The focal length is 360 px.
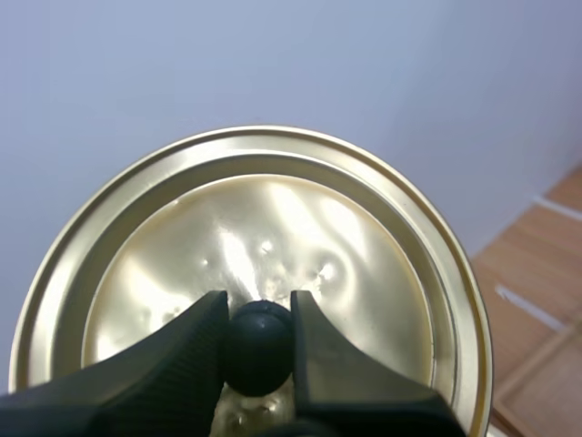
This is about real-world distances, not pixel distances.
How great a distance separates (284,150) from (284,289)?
5.9 centimetres

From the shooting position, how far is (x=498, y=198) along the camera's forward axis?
19.55 inches

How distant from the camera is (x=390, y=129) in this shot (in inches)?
13.58

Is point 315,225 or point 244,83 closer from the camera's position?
point 315,225

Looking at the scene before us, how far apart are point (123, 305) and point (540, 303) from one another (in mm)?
488

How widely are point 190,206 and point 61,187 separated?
0.131 m

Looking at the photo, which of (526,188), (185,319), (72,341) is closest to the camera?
(185,319)

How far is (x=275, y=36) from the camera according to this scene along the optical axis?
0.831ft

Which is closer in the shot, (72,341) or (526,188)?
(72,341)

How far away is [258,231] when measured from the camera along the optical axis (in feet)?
0.496

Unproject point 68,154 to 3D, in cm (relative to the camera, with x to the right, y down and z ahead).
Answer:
(-14.5, -4.0, 22.2)

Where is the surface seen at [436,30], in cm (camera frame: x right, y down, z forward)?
(12.7, -17.1, 32.0)

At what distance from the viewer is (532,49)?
1.293 feet

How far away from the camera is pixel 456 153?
0.410m

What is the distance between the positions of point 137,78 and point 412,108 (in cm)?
24.9

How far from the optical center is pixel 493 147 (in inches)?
17.27

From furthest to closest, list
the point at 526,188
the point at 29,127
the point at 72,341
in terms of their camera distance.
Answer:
1. the point at 526,188
2. the point at 29,127
3. the point at 72,341

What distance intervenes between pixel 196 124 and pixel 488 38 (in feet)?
1.010

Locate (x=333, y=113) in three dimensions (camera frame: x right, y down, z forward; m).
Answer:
(0.031, -0.090, 0.305)

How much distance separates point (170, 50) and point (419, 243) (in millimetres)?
193

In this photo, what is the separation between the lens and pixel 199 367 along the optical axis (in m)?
0.092

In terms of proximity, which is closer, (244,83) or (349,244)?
(349,244)

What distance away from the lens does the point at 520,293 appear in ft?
1.516
